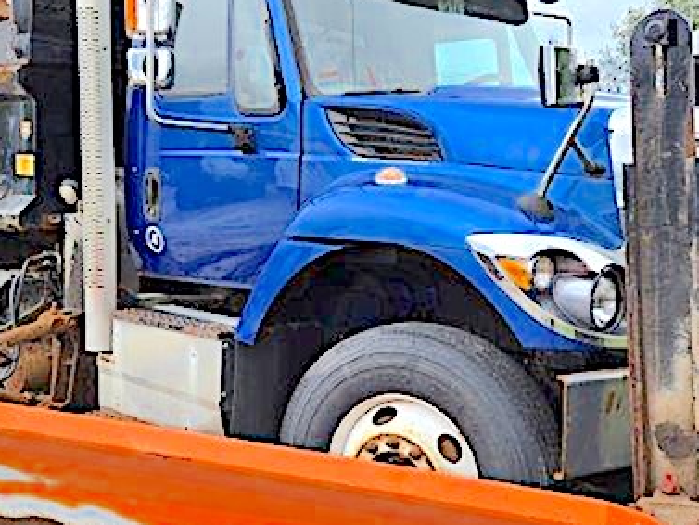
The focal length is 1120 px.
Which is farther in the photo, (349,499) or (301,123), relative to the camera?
(301,123)

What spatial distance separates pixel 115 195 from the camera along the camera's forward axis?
16.0ft

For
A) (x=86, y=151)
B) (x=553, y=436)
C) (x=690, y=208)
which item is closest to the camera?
(x=690, y=208)

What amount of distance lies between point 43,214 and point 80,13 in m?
1.07

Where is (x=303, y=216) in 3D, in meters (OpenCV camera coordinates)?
(-0.16, -0.16, 3.83)

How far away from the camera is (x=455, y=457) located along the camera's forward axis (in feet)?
10.8

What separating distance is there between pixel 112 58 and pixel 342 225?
1.80 m

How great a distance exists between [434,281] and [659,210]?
1.31 m

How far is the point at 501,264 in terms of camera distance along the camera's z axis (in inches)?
129

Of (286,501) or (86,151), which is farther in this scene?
(86,151)

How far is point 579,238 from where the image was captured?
3.47 m

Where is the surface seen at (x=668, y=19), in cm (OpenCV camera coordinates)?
(72, -55, 252)

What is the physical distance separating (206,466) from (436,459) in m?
0.87

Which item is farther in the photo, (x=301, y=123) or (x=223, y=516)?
(x=301, y=123)

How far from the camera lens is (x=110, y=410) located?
16.1 ft

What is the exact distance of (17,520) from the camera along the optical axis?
3045mm

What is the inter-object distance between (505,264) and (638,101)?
83 centimetres

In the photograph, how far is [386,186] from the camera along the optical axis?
12.3 ft

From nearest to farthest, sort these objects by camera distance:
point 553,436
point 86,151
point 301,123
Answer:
1. point 553,436
2. point 301,123
3. point 86,151

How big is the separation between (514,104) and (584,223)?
0.48 meters

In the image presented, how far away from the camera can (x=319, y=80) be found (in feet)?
13.5

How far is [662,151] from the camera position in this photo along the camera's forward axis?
8.29ft

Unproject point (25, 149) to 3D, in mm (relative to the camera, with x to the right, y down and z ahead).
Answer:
(-1573, -548, 5416)
